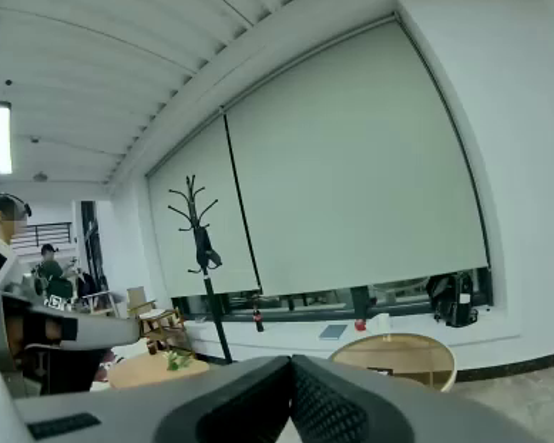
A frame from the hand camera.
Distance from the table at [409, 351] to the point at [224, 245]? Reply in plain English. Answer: As the crow flies, the point at [224, 245] to the table at [409, 351] is 1.77 meters.
